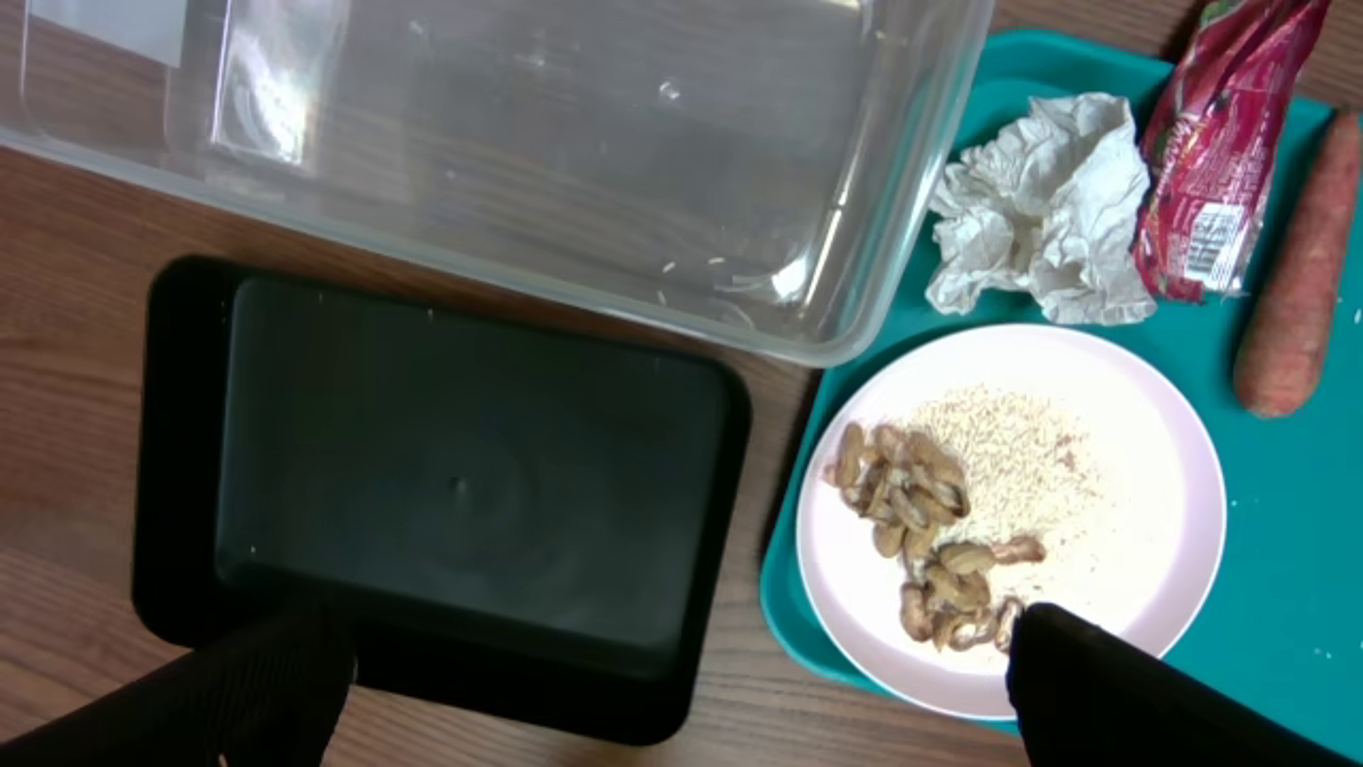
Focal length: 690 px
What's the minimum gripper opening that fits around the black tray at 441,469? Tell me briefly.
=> The black tray at 441,469 is approximately 186 mm in width.
